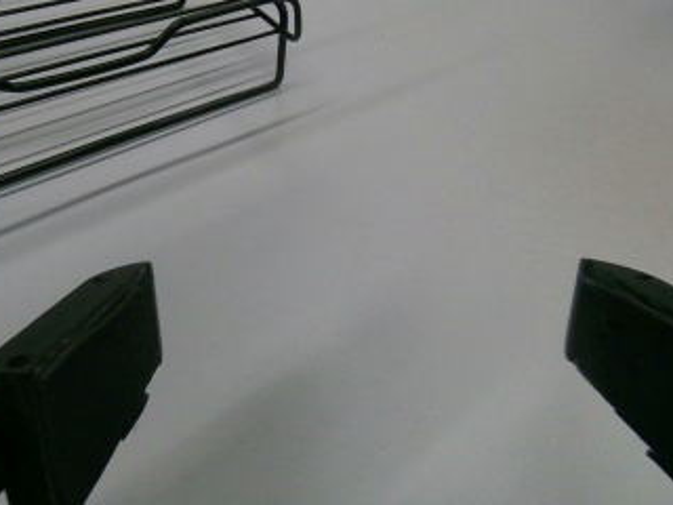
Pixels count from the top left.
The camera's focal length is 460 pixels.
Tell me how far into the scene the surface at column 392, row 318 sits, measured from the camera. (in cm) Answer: 16.3 cm
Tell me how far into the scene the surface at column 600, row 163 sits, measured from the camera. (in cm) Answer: 23.5 cm
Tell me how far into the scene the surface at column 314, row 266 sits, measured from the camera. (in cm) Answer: 17.4 cm
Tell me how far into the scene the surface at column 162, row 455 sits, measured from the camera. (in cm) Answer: 12.6 cm
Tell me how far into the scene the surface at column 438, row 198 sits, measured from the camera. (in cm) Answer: 20.4 cm
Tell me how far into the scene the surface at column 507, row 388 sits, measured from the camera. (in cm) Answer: 15.2 cm
